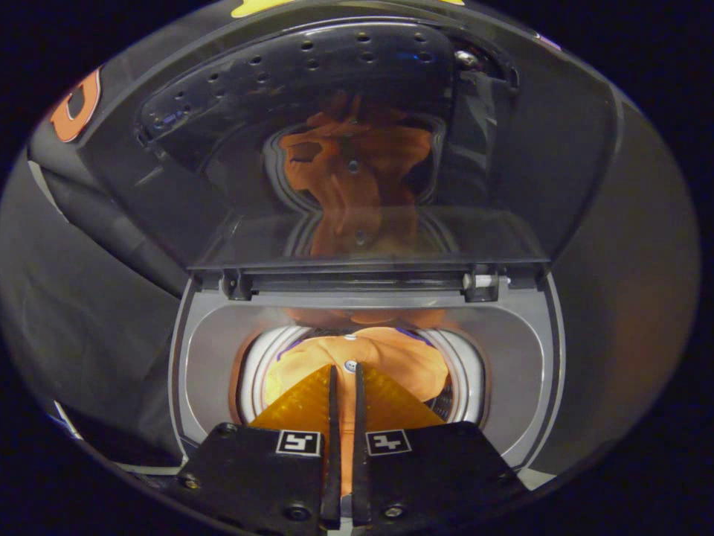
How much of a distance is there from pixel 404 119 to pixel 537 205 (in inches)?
4.26

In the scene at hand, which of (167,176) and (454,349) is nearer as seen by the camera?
(167,176)

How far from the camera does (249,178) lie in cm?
12.3

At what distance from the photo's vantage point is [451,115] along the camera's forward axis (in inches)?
3.30

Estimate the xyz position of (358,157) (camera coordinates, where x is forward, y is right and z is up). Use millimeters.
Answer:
(113, 1, 66)

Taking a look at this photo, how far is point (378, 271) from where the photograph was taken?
0.193 m

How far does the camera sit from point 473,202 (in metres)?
0.131

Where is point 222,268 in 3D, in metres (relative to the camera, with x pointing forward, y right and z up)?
(0.210, -0.133, 0.000)

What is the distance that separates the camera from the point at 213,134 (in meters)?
0.091

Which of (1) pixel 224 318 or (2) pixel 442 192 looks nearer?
(2) pixel 442 192

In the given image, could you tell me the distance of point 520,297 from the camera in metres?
0.171

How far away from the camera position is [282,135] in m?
0.099

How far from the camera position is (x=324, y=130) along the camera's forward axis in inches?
3.84

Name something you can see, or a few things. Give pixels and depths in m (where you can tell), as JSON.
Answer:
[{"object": "orange garment", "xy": [380, 357]}, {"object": "washing machine", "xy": [521, 357], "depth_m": 0.158}, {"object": "lid", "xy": [343, 149], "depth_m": 0.108}]

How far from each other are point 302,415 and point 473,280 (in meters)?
0.164

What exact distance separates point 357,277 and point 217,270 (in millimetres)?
144

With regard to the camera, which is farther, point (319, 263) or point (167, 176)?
point (319, 263)

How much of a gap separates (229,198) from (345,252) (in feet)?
0.316
